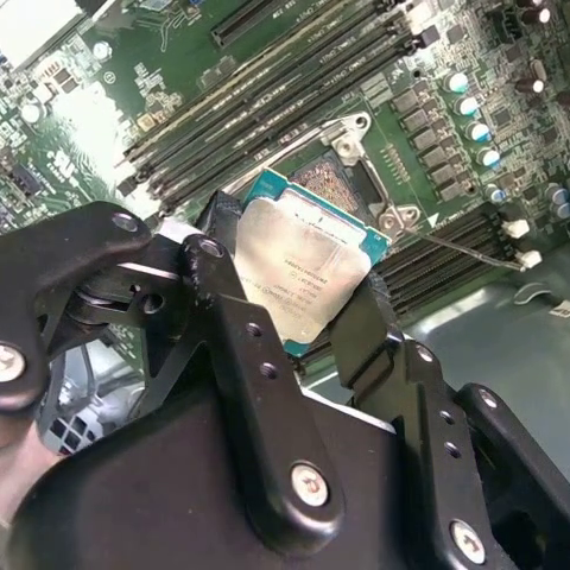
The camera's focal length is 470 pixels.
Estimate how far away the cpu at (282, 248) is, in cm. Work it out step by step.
True size ≈ 4.4 cm
Edge pixels: (241, 215), (347, 302)
Size in pixels = √((347 − 241)² + (302 − 215)²) = 137 px
Distance from the camera = focal length × true size / size in pixels = 470 × 4.4 / 137 = 15.1 cm
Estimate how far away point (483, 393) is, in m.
0.116
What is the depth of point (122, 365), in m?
0.314
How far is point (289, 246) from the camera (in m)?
0.142
